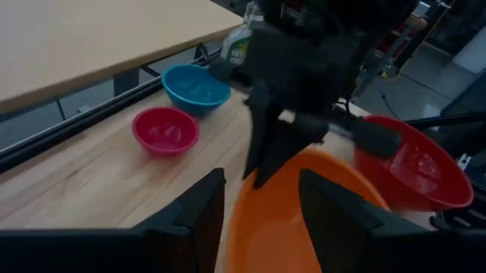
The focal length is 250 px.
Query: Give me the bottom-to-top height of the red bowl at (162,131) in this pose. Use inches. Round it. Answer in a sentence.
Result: It stands 2 inches high.
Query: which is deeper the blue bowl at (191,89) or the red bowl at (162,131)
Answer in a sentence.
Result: I'd go with the blue bowl.
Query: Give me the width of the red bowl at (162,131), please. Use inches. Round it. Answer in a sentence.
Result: It measures about 5 inches.
